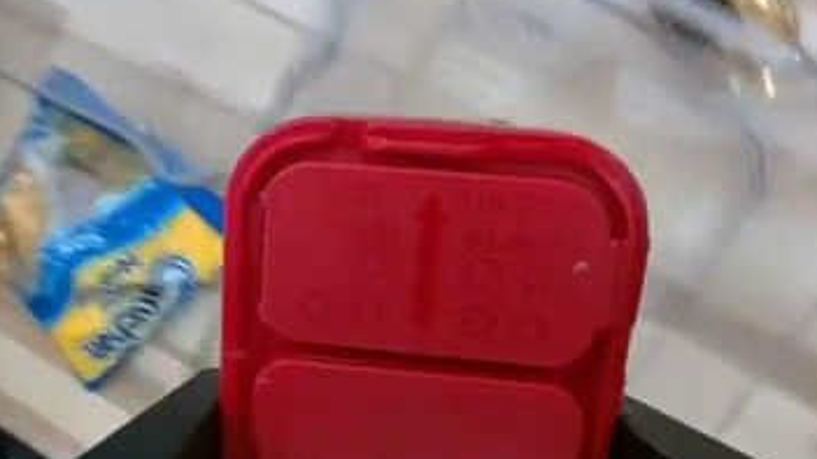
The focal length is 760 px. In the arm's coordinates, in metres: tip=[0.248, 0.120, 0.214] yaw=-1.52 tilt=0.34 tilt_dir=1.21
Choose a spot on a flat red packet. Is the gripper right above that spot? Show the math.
Flat red packet: pixel (427, 380)
Where the gripper would land: (403, 406)
Gap right in the picture ≈ 0.007 m
Gap up in the picture ≈ 0.011 m
Picture right, in the arm's axes = (cos(yaw), sin(yaw)) = (cos(-1.52), sin(-1.52)) = (0.051, -0.999)
Picture up, in the arm's axes = (-sin(yaw), cos(yaw)) = (0.999, 0.051)
Move = gap right × picture right + gap up × picture up = 0.007 × (0.051, -0.999) + 0.011 × (0.999, 0.051) = (0.011, -0.006) m
New position = tip + move = (0.248, 0.120) + (0.011, -0.006) = (0.259, 0.114) m
Length of the move = √(0.011² + (-0.006)²) = 0.013 m
Lined up (within 0.02 m)? 0.013 < 0.02, so yes
